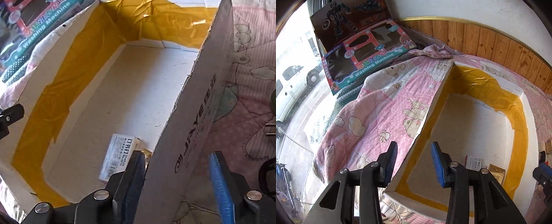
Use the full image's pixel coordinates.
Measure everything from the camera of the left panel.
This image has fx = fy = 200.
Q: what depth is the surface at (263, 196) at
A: 6.7 centimetres
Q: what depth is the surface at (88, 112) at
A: 34.6 centimetres
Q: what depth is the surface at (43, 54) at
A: 51.9 centimetres
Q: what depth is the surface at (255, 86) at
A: 24.2 centimetres
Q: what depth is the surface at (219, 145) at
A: 22.8 centimetres
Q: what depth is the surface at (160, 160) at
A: 13.8 centimetres
